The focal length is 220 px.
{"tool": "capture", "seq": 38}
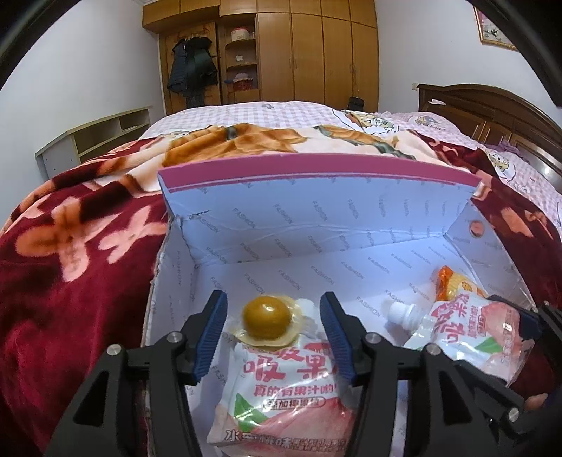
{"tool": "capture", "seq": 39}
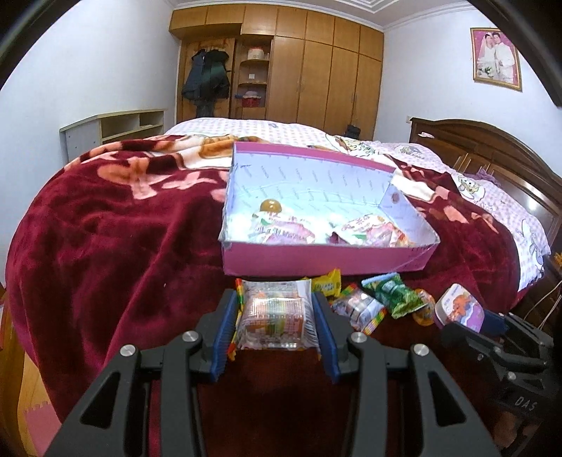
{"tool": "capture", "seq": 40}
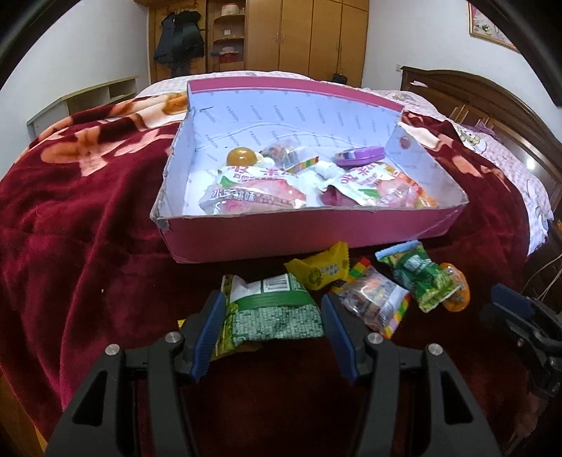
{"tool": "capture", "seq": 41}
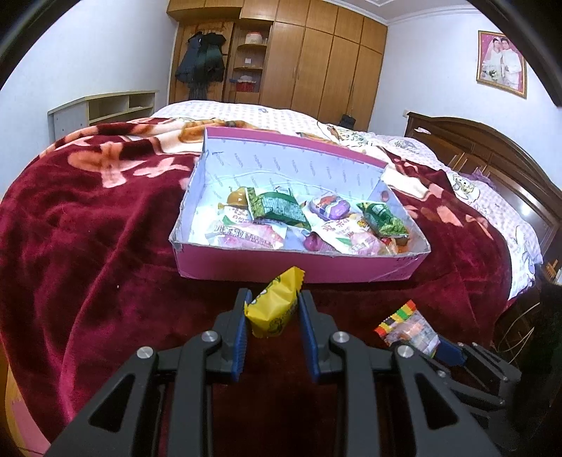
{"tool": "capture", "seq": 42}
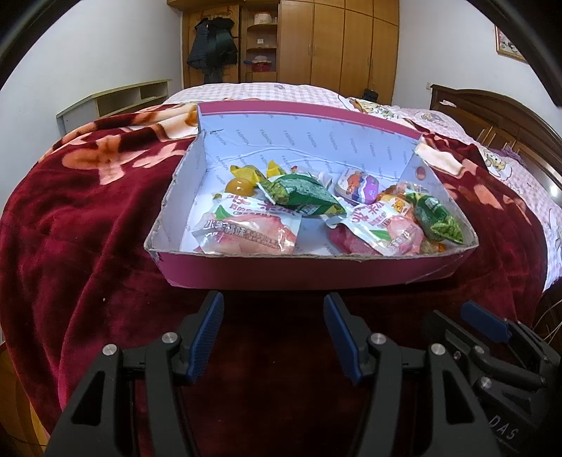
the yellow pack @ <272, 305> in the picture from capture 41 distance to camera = 10.4 cm
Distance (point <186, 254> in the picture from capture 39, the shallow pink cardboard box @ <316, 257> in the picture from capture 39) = 14.0 cm
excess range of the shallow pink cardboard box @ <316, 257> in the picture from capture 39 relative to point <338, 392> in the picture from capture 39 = 7.2 cm
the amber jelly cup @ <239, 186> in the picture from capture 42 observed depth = 19.5 cm
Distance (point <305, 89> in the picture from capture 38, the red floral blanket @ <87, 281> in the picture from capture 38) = 285.8 cm
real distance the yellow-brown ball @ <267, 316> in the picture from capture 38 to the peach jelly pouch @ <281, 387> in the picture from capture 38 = 4.1 cm
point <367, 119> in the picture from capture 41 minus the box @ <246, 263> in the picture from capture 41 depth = 240.8 cm
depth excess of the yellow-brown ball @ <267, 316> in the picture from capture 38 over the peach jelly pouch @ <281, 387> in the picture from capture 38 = 3.3 cm
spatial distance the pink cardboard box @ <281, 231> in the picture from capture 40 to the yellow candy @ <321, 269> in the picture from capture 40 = 3.9 cm
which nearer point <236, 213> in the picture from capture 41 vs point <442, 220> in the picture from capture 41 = Point <236, 213> in the picture from capture 41
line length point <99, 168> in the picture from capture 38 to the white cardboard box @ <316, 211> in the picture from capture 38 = 36.5 cm
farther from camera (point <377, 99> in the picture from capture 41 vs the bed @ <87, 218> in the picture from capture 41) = Point <377, 99> in the picture from capture 41
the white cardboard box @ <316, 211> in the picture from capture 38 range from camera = 15.1 cm
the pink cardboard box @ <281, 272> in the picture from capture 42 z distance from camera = 13.1 cm
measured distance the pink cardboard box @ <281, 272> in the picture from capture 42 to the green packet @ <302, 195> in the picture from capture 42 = 6.4 cm
